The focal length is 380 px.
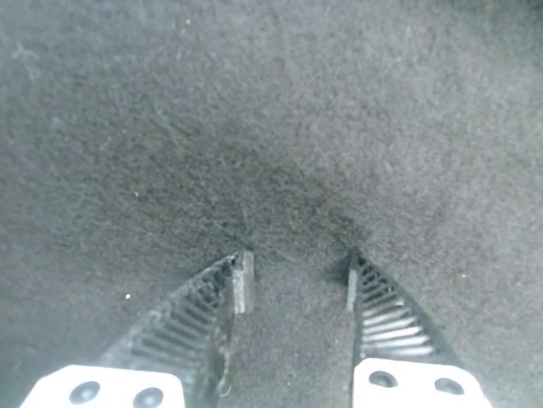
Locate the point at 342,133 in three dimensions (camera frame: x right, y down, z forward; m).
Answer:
(0.021, -0.018, 0.109)

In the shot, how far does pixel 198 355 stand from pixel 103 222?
52 millimetres

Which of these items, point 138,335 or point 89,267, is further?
point 89,267

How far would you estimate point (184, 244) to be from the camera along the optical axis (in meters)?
0.118

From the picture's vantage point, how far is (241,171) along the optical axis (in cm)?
11.2

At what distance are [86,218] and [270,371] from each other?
79mm

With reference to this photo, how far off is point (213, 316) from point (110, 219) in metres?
0.044

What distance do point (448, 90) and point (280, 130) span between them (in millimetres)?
47

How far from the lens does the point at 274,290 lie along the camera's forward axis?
0.124 metres

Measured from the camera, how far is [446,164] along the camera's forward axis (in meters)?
0.110

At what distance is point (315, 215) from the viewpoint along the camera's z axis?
4.54 inches

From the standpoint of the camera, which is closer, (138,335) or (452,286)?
(138,335)

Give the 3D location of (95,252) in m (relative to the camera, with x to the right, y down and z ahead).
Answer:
(-0.053, 0.017, 0.119)

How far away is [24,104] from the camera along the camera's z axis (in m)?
0.108

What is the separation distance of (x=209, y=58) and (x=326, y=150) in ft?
0.134

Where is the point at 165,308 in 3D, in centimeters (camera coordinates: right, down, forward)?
(-2.7, 2.9, 10.2)

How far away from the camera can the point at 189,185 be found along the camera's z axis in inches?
4.45

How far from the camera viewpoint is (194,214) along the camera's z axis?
0.379 feet

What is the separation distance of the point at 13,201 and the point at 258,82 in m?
0.080

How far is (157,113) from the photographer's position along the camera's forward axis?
0.354 ft
